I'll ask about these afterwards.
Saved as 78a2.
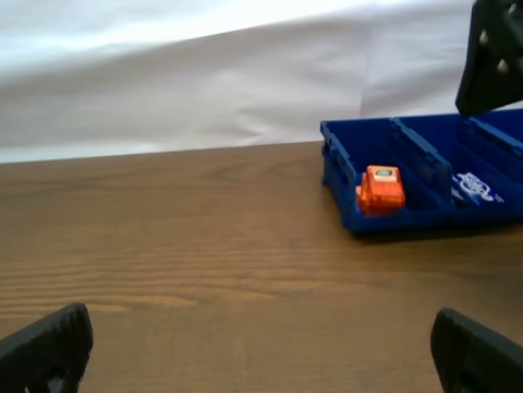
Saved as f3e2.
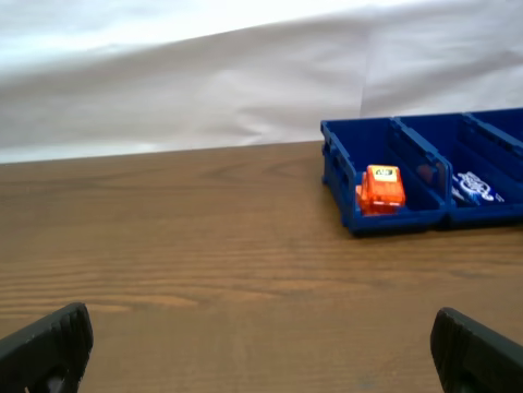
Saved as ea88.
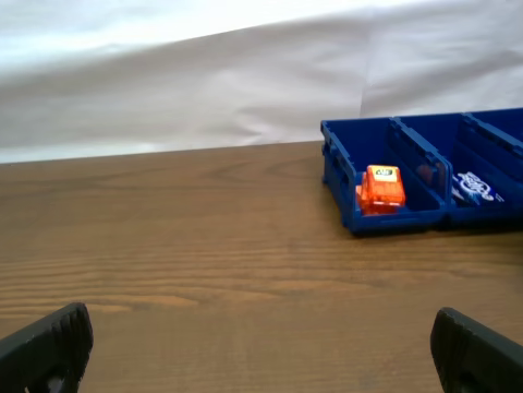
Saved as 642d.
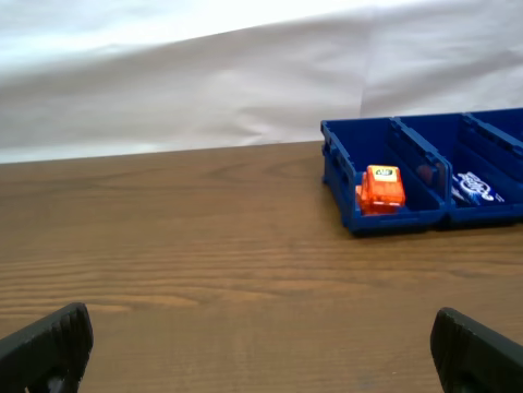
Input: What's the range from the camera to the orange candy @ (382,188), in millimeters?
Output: 399 mm
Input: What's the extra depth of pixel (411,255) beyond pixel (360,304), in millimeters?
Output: 53 mm
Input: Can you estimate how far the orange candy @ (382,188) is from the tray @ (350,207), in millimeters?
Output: 48 mm
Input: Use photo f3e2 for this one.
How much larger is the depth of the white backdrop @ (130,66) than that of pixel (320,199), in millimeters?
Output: 80 mm
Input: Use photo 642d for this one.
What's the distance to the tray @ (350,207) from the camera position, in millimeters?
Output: 383 mm
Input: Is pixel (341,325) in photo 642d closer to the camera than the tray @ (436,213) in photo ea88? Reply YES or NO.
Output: YES
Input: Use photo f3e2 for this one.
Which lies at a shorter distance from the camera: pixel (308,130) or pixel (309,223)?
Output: pixel (309,223)
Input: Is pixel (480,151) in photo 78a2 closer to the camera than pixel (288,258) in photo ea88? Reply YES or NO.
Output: NO
